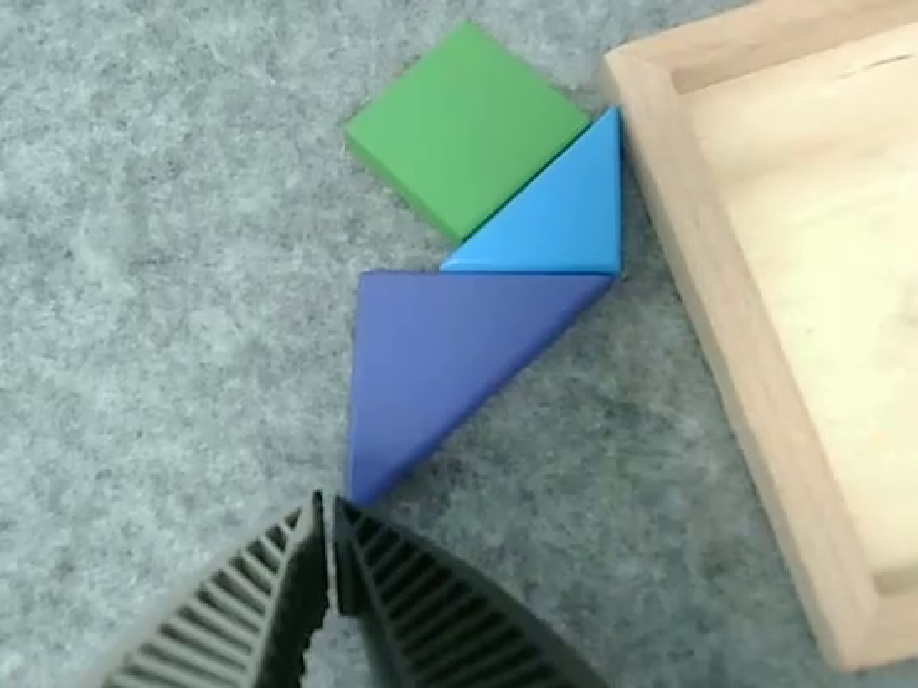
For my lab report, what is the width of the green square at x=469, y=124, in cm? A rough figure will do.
About 4 cm
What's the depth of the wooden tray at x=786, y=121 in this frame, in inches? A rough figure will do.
About 6 in
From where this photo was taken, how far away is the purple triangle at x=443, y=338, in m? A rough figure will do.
About 0.14 m
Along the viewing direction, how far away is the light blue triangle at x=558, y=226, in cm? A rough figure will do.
About 14 cm
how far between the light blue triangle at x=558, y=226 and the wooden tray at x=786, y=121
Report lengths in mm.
About 51 mm
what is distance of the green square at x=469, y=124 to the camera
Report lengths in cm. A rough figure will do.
About 15 cm
